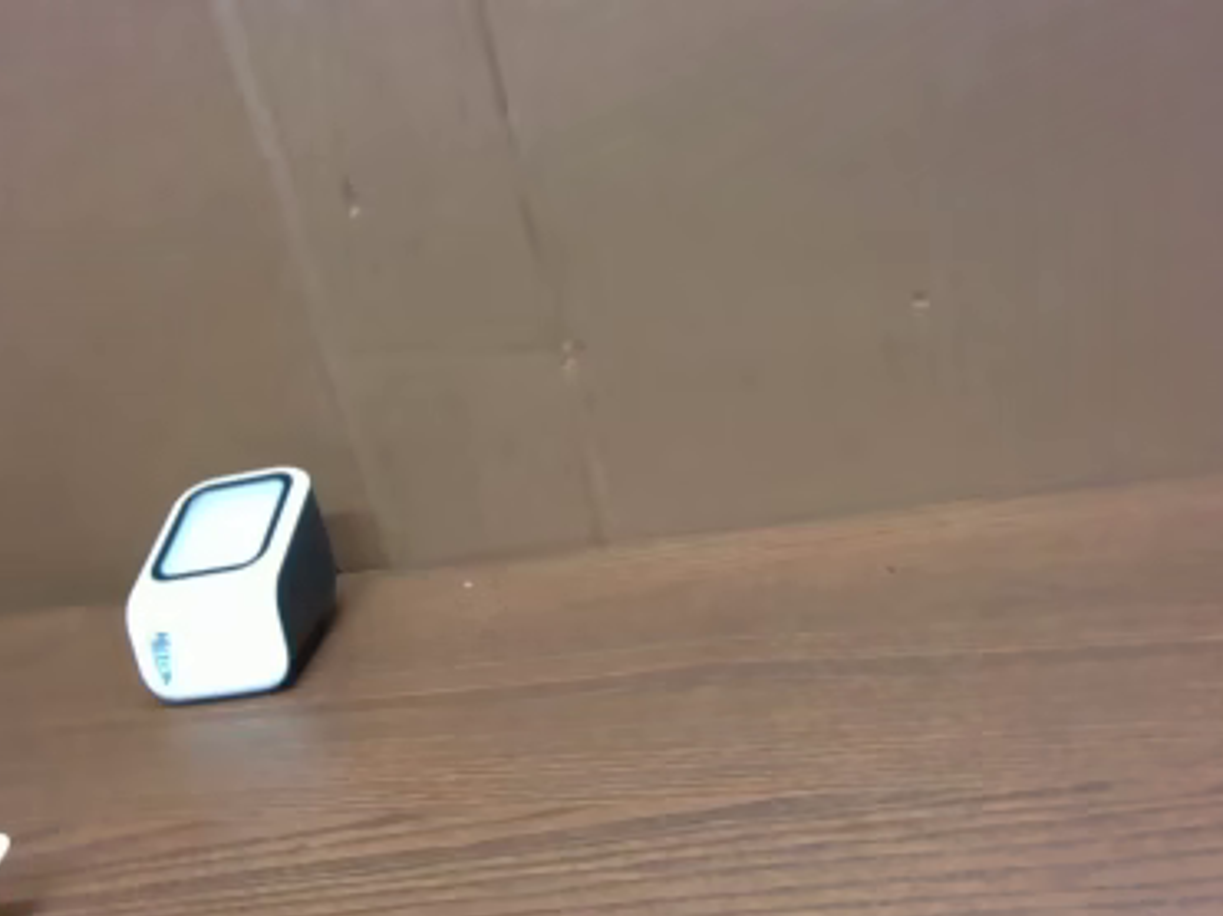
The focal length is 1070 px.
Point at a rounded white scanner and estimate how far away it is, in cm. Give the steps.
Position in the image: (235, 588)
Endpoints: (126, 608), (333, 566)
Apparent span = sqrt((333 - 126)**2 + (608 - 566)**2) = 211 px
True span ~ 11.8 cm
Distance = focal length * true span / apparent span = 1070 * 11.8 / 211 = 59.8 cm
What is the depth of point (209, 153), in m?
0.611
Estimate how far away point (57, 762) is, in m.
0.566
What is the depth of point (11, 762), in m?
0.578
